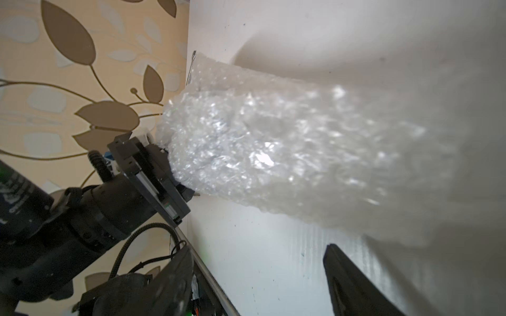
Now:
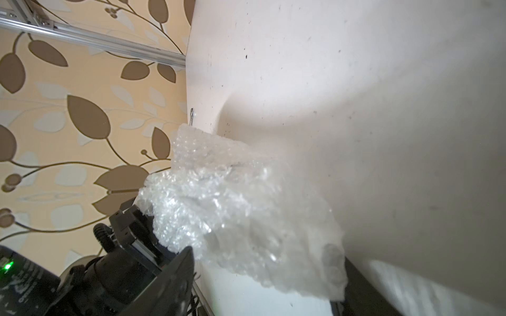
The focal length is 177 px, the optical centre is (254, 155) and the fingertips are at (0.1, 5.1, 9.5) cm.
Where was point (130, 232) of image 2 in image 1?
[135, 162]
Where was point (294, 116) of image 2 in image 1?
[348, 63]
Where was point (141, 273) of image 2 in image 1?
[143, 207]
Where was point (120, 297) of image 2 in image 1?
[120, 226]
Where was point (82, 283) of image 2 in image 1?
[79, 207]
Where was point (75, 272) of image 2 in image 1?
[71, 193]
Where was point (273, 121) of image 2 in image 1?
[315, 69]
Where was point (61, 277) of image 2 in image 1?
[53, 197]
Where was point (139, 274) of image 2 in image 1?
[140, 208]
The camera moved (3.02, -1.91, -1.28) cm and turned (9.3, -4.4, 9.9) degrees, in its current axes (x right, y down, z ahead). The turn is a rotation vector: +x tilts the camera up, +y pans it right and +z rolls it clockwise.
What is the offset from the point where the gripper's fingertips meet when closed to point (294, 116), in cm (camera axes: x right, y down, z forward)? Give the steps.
In image 1: (348, 63)
Lens distortion: small
With the camera's turn undone = (348, 63) rotated by (-9.3, 4.4, -9.9) degrees = (344, 79)
Parallax in x = 344 − 294 = 50 px
Pixels from centre = 344 − 254 = 90 px
Depth = (focal length × move right − pixels from centre × move ahead) ÷ parallax = (177 × 3.02 − 90 × (-1.28)) ÷ 50 = (534.54 − (-115.2)) ÷ 50 = 649.74 ÷ 50 = 13.0 cm
Right of the camera ≈ 2.9 cm
Down from the camera ≈ -2.7 cm
Offset = (right, down, depth) − fingertips = (2.9, -2.7, 13.0) − (0.1, 5.1, 9.5) = (2.8, -7.8, 3.5) cm
Between the fingers? no
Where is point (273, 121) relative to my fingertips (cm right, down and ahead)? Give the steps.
In image 1: (315, 69)
Lens distortion: small
With the camera's turn undone = (315, 69) rotated by (-9.3, 4.4, -9.9) degrees = (313, 91)
Parallax in x = 313 − 273 = 40 px
Pixels from centre = 313 − 254 = 59 px
Depth = (focal length × move right − pixels from centre × move ahead) ÷ parallax = (177 × 3.02 − 59 × (-1.28)) ÷ 40 = (534.54 − (-75.52)) ÷ 40 = 610.06 ÷ 40 = 15.3 cm
Right of the camera ≈ 1.6 cm
Down from the camera ≈ -2.7 cm
Offset = (right, down, depth) − fingertips = (1.6, -2.7, 15.3) − (0.1, 5.1, 9.5) = (1.5, -7.8, 5.8) cm
Between the fingers? no
